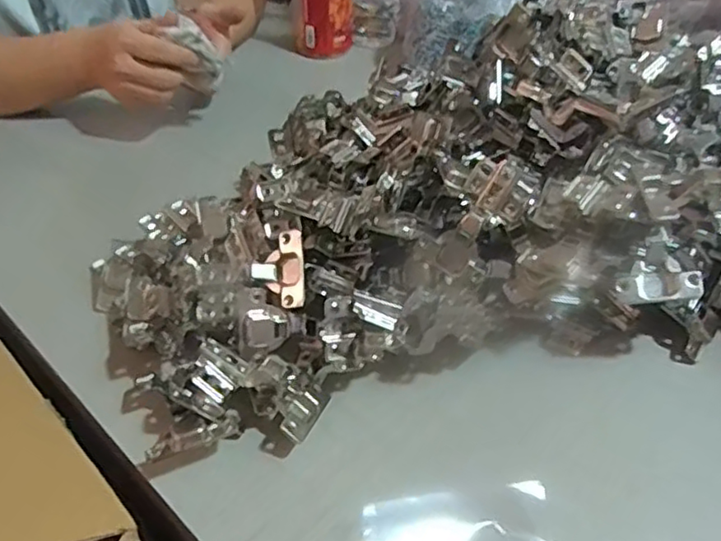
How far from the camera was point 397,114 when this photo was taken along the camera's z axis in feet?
1.868

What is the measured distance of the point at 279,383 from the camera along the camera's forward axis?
0.441 m

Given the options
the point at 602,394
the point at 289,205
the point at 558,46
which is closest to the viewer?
the point at 602,394

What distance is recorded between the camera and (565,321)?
0.508 metres

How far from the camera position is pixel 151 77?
0.679 metres

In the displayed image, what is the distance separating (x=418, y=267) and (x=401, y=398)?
0.104 metres

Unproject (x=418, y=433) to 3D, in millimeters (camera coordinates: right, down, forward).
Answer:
(42, 118, 456)

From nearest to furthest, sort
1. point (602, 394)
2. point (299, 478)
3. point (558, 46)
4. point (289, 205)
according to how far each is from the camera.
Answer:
point (299, 478), point (602, 394), point (289, 205), point (558, 46)

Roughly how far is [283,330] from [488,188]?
0.183 metres

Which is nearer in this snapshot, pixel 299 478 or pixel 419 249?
pixel 299 478

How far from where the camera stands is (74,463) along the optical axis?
22.42 inches

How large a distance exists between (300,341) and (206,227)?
13.2 centimetres

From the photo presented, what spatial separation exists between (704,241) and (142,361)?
43.7cm

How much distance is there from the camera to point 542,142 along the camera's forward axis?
54.8 cm

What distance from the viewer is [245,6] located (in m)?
0.929

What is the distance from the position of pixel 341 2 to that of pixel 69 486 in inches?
25.54

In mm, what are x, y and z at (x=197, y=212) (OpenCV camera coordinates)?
(-138, -47, 563)

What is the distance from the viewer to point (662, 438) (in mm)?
459

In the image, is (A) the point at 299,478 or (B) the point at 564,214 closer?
(A) the point at 299,478

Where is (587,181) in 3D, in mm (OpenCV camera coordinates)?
(171, -65, 489)

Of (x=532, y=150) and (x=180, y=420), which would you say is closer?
(x=180, y=420)

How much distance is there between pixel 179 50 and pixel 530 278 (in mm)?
434

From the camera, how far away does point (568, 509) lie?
40.9cm
